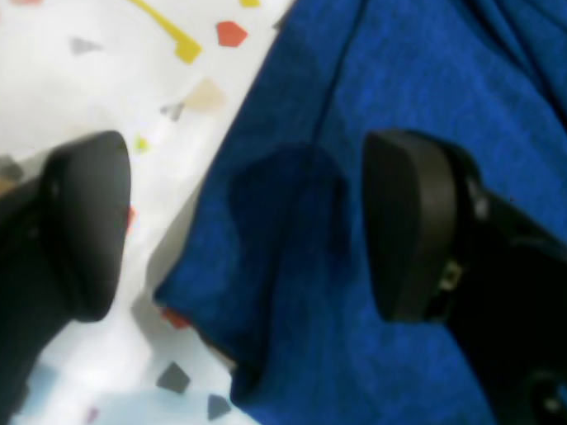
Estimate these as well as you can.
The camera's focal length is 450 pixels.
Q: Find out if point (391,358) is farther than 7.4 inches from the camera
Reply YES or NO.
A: NO
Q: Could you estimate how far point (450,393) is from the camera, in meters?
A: Maybe 0.138 meters.
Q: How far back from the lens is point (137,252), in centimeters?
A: It's roughly 11.5 centimeters from the lens.
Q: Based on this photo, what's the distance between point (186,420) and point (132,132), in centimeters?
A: About 7.7 centimeters apart.
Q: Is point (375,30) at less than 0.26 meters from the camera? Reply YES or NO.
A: YES
